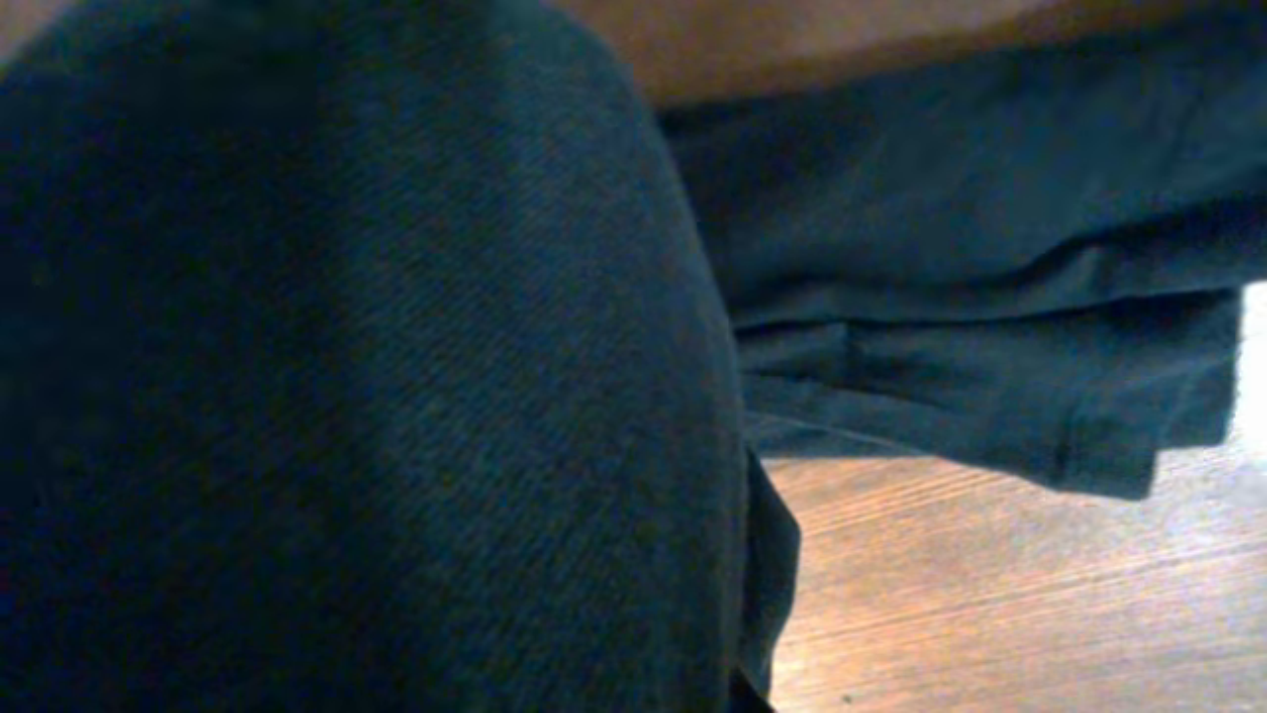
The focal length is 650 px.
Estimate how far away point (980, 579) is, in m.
0.212
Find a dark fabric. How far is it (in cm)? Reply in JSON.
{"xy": [982, 218], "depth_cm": 16.2}
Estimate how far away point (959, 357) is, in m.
0.176
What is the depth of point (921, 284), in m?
0.171
